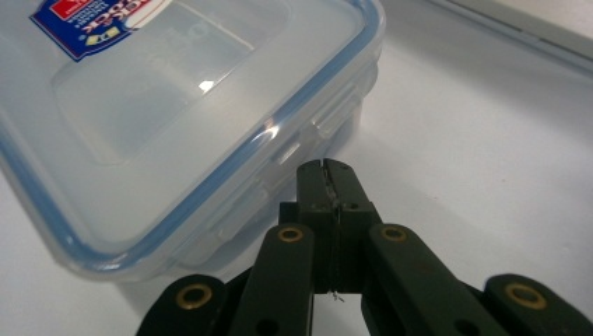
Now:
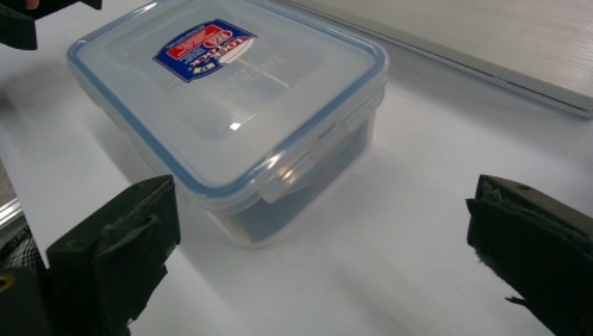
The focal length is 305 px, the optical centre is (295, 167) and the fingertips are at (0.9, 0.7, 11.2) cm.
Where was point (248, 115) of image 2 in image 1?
[165, 121]
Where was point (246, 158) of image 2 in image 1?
[159, 198]
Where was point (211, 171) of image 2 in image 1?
[106, 220]
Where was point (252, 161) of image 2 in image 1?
[167, 203]
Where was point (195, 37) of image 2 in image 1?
out of view
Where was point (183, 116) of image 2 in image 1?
[69, 124]
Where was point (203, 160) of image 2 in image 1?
[93, 202]
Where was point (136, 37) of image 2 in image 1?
out of view
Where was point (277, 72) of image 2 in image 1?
[213, 43]
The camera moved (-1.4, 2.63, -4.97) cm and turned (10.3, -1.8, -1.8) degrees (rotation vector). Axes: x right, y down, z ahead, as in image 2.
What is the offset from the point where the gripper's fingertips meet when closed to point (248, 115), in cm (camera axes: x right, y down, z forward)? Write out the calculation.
In image 1: (165, 121)
Lens distortion: small
Corrected for the turn = (165, 121) rotated by (-10.3, 1.8, 1.8) degrees = (178, 173)
Disparity in x = 178 - 248 = -70 px
Pixels from centre = 178 - 295 = -117 px
Depth = (focal length * move right - pixels from centre * move ahead) / disparity = (305 * (-1.4) - (-117) * (-4.97)) / (-70) = (-427 - 581.49) / (-70) = -1008.49 / (-70) = 14.4 cm
Right of the camera = (x - centre x) * depth / focal length = (248 - 295) * 14.4 / 305 = -2.2 cm
Down from the camera = (y - centre y) * depth / focal length = (115 - 167) * 14.4 / 305 = -2.5 cm
From the fingertips = (right, down, depth) - fingertips = (-2.2, -2.5, 14.4) - (0.9, 0.7, 11.2) = (-3.1, -3.2, 3.2) cm
If I closed now, would that point be between the fingertips? no
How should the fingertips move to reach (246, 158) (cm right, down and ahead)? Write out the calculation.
In image 1: (159, 198)
Lens distortion: small
Corrected for the turn = (159, 198) rotated by (-10.3, 1.8, 1.8) degrees = (164, 250)
Disparity in y = 250 - 158 = 92 px
Pixels from centre = 250 - 167 = 83 px
Depth = (focal length * move down - pixels from centre * move ahead) / disparity = (305 * 2.63 - 83 * (-4.97)) / 92 = (802.15 - (-412.51)) / 92 = 1214.66 / 92 = 13.2 cm
Right of the camera = (x - centre x) * depth / focal length = (246 - 295) * 13.2 / 305 = -2.1 cm
Down from the camera = (y - centre y) * depth / focal length = (158 - 167) * 13.2 / 305 = -0.4 cm
From the fingertips = (right, down, depth) - fingertips = (-2.1, -0.4, 13.2) - (0.9, 0.7, 11.2) = (-3.0, -1.1, 2.0) cm
If I closed now, would that point be between the fingertips? no
